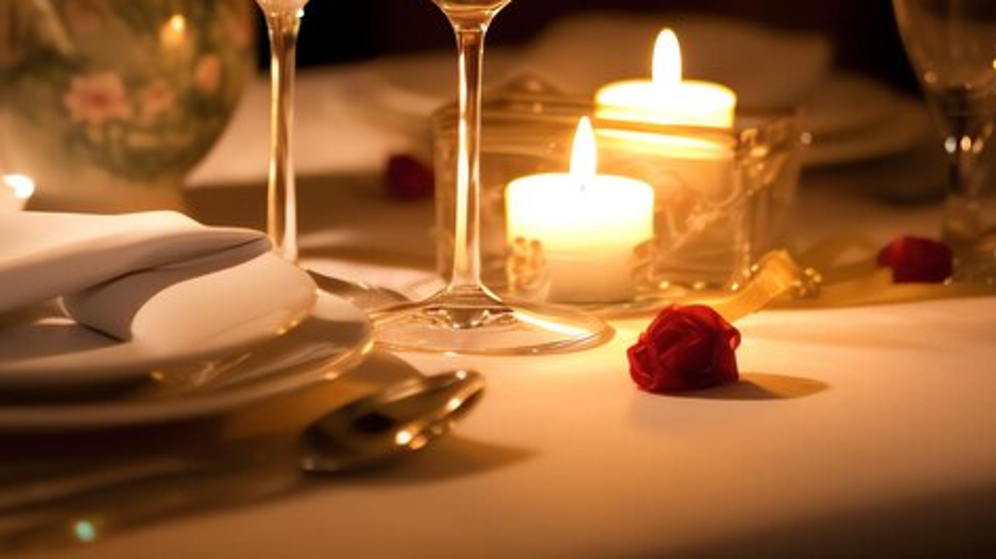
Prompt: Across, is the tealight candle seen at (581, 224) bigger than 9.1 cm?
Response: no

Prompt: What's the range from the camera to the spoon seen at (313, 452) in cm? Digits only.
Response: 82.9

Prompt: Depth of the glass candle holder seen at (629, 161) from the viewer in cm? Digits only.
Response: 104.3

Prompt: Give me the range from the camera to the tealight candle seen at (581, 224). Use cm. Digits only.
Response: 100.2

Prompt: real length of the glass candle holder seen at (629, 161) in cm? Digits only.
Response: 11.4

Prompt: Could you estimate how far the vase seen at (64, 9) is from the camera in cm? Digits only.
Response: 110.2

